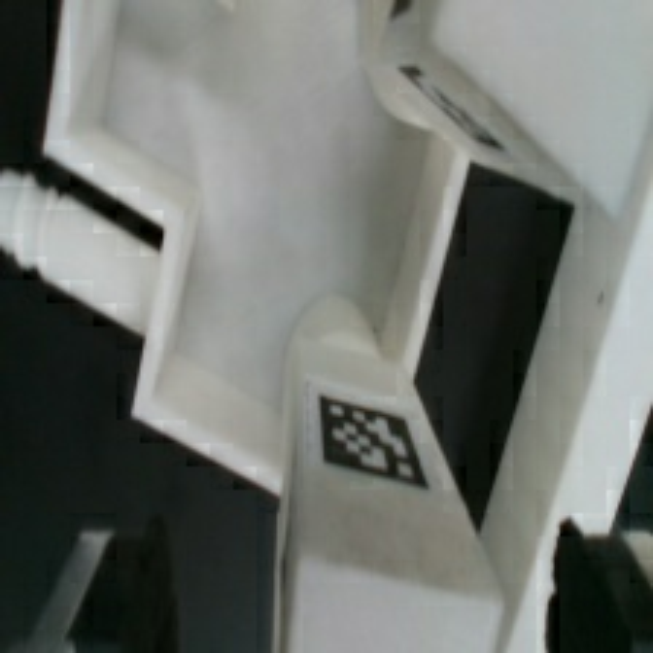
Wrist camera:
> Let me know whether point column 284, row 138 is farther from the camera than 200 mm.
No
> Let me know whether point column 427, row 596 is farther from the camera than 30 mm.
Yes
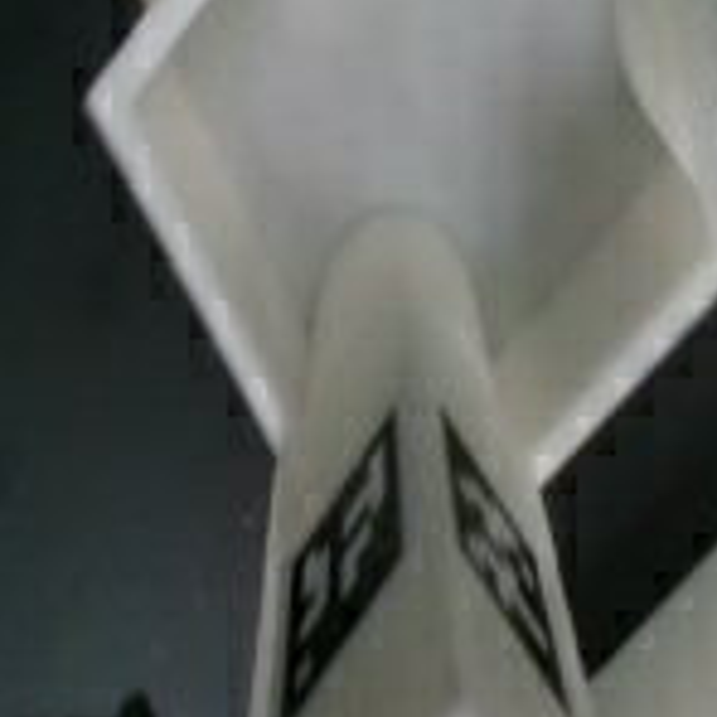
> Let me know whether point column 317, row 501 is farther from the camera than 50 mm.
Yes
> Let me know whether point column 79, row 443 is farther from the camera than 400 mm.
No
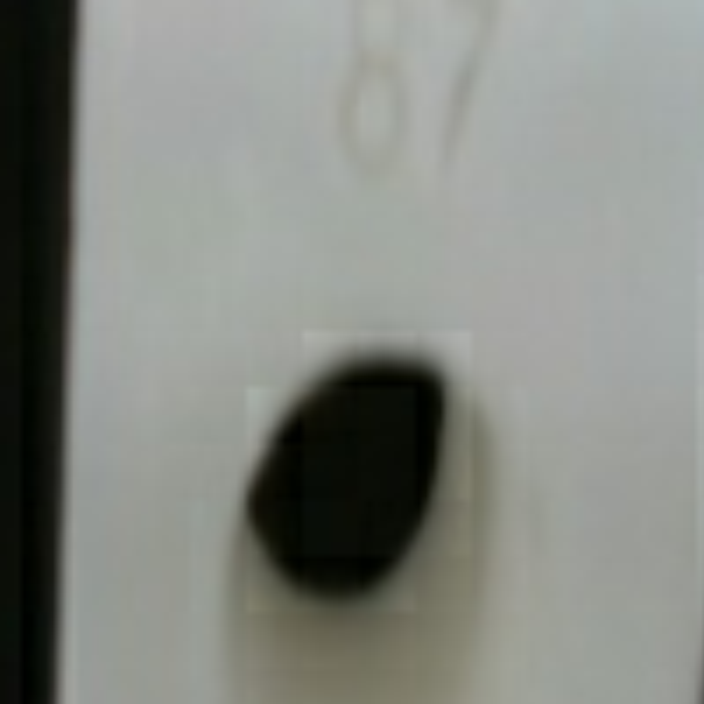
> Let me know whether point column 59, row 264 is farther from the camera than 120 mm.
No
> Let me know whether point column 404, row 66 is farther from the camera than 20 mm.
Yes
